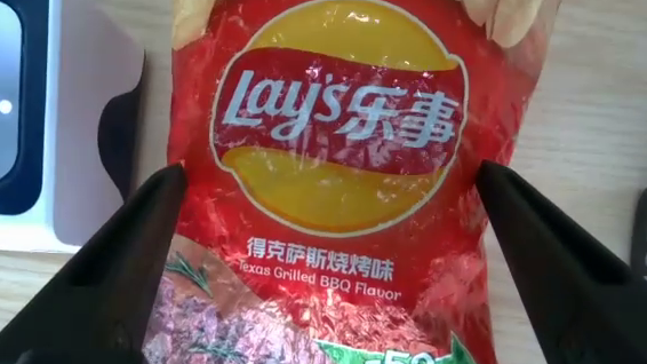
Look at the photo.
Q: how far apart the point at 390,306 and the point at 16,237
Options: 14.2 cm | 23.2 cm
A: 14.2 cm
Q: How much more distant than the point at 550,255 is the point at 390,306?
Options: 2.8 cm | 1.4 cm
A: 2.8 cm
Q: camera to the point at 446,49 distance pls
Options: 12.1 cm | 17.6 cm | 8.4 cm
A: 12.1 cm
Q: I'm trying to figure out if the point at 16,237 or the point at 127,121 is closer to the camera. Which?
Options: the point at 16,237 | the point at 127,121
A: the point at 16,237
